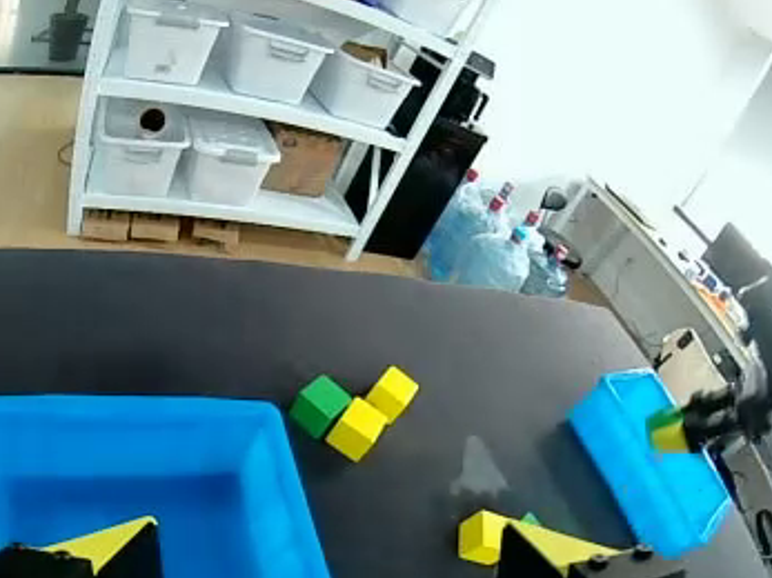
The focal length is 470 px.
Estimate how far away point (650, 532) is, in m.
0.393
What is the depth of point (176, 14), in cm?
99.0
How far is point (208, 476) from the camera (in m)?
0.286
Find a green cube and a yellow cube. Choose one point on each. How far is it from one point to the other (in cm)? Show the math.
Green cube: pixel (323, 401), depth ≈ 33.9 cm
Yellow cube: pixel (359, 425), depth ≈ 33.5 cm
Difference across the image ≈ 3.1 cm
Depth difference = 33.9 − 33.5 = 0.4 cm
Straight-line distance = √(difference across the image² + depth difference²) = √(3.1² + 0.4²) = 3.1 cm
